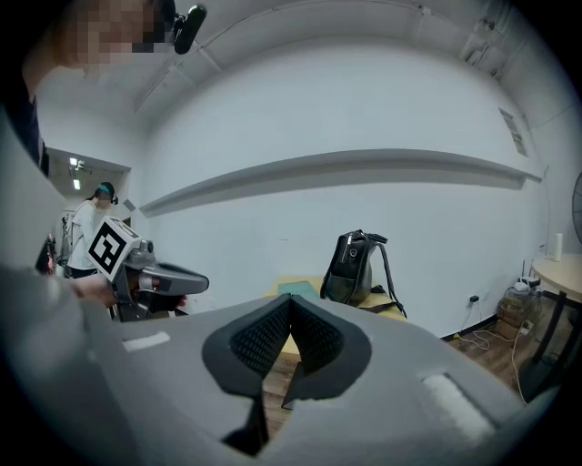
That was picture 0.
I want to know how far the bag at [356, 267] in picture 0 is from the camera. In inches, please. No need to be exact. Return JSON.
{"value_in": 17}

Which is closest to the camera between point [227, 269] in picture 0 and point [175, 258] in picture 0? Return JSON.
{"value": "point [227, 269] in picture 0"}

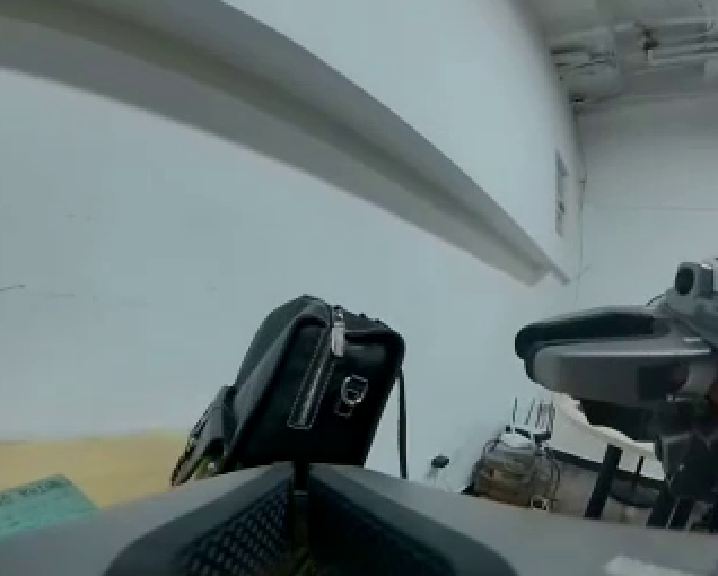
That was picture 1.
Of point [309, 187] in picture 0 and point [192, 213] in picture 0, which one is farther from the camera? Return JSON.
{"value": "point [192, 213] in picture 0"}

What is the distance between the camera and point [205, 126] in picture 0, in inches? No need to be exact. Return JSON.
{"value_in": 36}

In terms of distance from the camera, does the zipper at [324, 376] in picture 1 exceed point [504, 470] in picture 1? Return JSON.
{"value": false}

